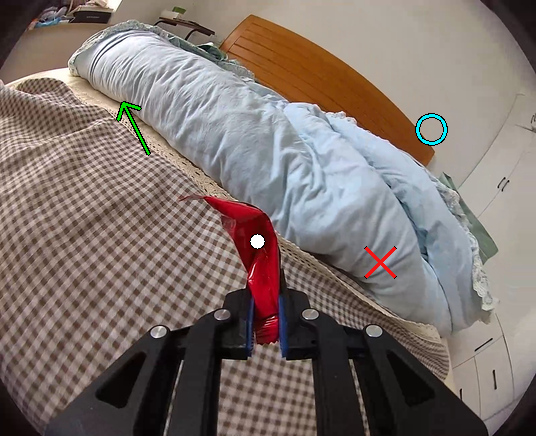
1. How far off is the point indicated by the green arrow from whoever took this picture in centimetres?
28.2
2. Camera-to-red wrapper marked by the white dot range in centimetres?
11.5
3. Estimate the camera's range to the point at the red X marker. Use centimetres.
22.8
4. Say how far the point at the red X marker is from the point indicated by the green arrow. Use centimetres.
51.4
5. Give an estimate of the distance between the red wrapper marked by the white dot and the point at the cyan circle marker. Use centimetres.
173.0
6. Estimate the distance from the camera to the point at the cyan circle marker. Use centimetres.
107.2
